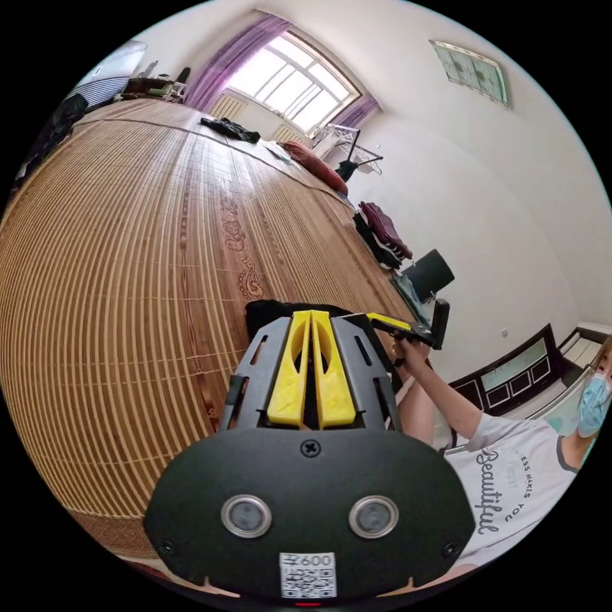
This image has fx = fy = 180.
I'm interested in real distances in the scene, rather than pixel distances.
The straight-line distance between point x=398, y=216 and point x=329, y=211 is 307.9 cm.
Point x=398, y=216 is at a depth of 325.7 cm.
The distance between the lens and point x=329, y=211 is 112.0 cm.
